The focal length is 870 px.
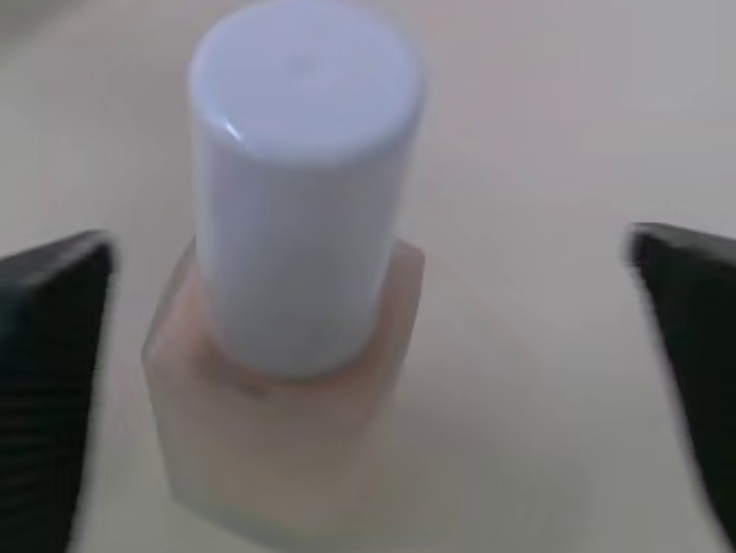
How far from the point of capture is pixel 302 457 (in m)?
0.126

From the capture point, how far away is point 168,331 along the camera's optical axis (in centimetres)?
11.7

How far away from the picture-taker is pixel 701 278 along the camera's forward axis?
9.2cm

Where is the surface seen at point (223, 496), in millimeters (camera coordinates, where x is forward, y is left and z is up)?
(153, 25, -38)

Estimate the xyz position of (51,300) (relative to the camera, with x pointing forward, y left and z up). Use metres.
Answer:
(0.086, 0.032, -0.002)

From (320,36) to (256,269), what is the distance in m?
0.026

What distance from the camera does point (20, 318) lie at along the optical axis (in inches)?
3.05

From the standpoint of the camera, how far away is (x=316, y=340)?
0.349 ft

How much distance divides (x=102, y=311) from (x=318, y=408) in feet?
0.102

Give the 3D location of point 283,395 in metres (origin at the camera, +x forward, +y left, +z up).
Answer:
(0.115, 0.011, -0.015)

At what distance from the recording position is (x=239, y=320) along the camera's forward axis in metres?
0.105

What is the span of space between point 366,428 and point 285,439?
1.1 centimetres

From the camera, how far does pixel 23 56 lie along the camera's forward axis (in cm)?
22.1

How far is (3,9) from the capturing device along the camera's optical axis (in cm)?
22.9

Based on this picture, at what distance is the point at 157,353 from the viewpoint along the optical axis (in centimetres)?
11.7
